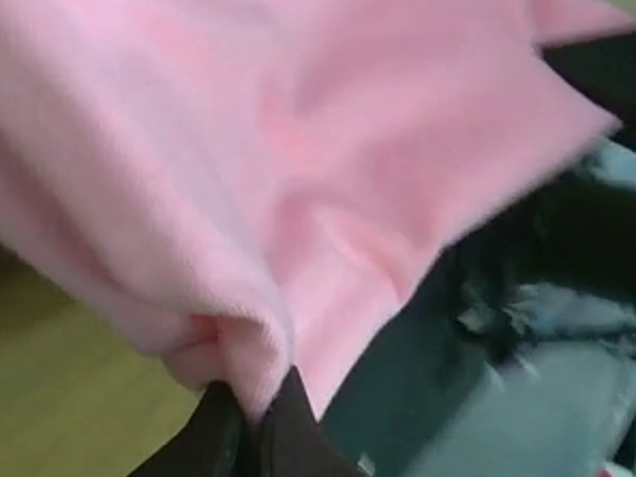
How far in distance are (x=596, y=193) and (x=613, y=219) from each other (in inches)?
0.73

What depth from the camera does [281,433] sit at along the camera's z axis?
0.351ft

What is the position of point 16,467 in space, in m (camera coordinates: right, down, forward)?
(-0.072, 0.055, 0.196)

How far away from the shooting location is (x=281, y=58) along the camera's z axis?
8.64 inches

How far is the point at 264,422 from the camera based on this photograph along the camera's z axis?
11.3 cm

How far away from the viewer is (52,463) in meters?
0.21

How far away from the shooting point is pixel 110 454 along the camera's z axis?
8.89 inches

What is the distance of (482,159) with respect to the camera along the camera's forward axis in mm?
223

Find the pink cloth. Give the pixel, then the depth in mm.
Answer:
(225, 73), 205 mm

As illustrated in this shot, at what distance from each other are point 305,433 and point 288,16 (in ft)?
0.46

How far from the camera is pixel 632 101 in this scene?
8.71 inches

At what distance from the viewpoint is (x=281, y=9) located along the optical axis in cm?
21.9

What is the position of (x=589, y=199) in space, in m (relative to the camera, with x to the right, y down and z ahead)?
(0.134, -0.019, 0.417)

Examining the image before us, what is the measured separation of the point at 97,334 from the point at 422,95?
0.353 feet
